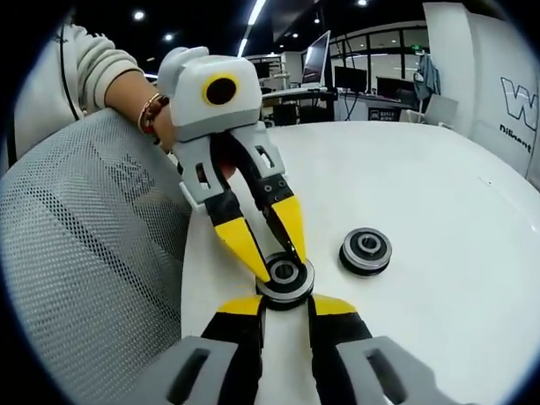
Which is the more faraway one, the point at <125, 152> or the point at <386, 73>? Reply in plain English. Of the point at <125, 152> and the point at <386, 73>, the camera is farther from the point at <386, 73>.
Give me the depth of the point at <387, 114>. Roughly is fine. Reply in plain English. Measured from the camera, the point at <387, 114> is 169 cm away.
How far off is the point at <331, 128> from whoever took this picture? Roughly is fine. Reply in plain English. Looking through the camera, the point at <331, 128> is about 50 cm away.
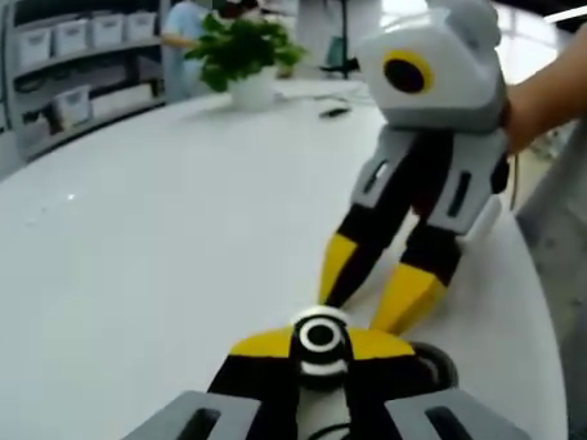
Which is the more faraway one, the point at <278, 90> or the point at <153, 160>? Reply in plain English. Of the point at <278, 90> and the point at <153, 160>, the camera is farther from the point at <278, 90>.
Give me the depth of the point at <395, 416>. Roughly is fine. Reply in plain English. Measured from the camera, the point at <395, 416> is 5 cm away.
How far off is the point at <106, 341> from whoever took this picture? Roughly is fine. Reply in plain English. Looking through the camera, the point at <106, 341> is about 13 cm away.
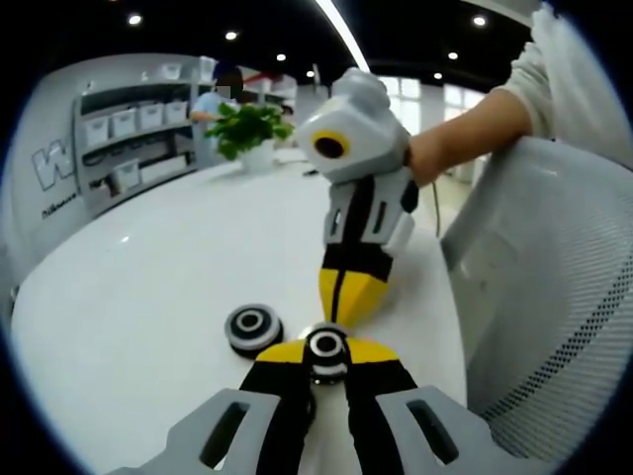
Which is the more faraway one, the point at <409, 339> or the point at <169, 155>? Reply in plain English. Of the point at <409, 339> and the point at <169, 155>, the camera is farther from the point at <169, 155>.
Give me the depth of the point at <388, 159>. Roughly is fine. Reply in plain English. Measured from the camera, the point at <388, 159> is 14 cm away.
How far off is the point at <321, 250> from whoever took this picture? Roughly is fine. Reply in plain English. Looking through the camera, the point at <321, 250> is about 26 cm away.
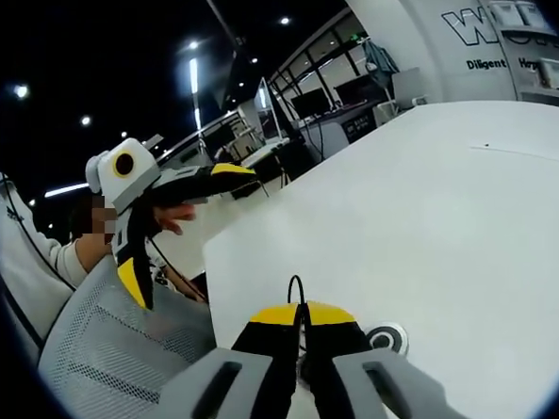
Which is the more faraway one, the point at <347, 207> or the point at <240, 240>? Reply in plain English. Of the point at <347, 207> and the point at <240, 240>, the camera is farther from the point at <240, 240>.
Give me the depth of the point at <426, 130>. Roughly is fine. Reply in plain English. Measured from the camera, the point at <426, 130> is 45 cm away.
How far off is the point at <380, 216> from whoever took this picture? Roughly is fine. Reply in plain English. Looking through the camera, the point at <380, 216> is about 27 cm away.
